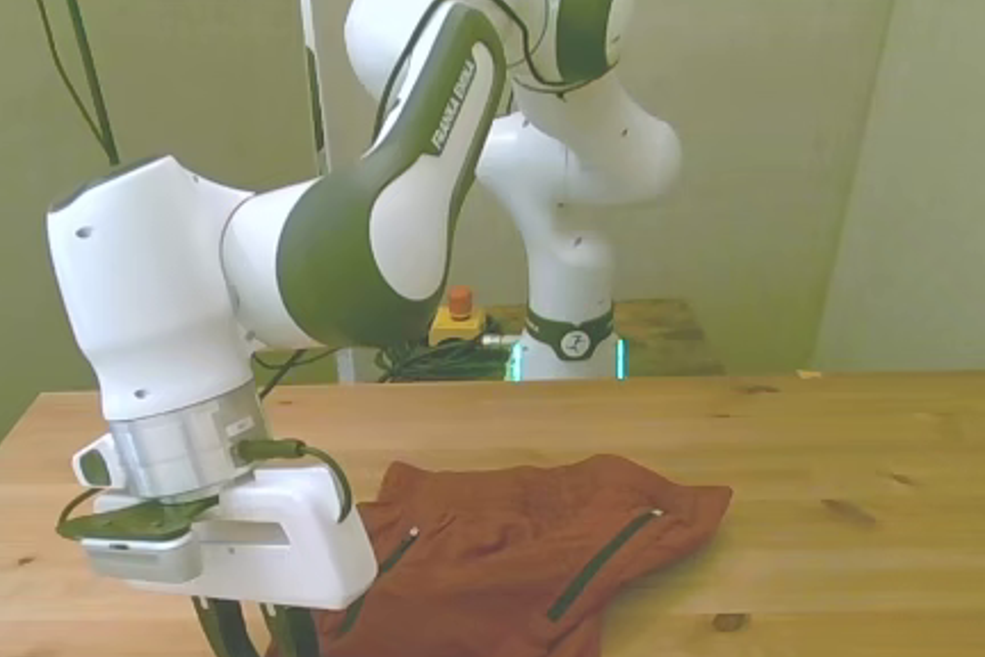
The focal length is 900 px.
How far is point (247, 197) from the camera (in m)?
0.550
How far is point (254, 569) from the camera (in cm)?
51.7
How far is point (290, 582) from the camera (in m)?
0.503
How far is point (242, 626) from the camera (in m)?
0.587
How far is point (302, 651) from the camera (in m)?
0.551
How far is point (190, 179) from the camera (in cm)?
49.8
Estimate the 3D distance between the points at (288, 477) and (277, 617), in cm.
9.6
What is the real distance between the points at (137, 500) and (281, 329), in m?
0.135
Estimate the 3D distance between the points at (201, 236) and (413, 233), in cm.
11.5
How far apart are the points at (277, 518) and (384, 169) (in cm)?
19.6
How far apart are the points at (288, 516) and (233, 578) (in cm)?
7.4
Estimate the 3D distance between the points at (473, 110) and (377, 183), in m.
0.118
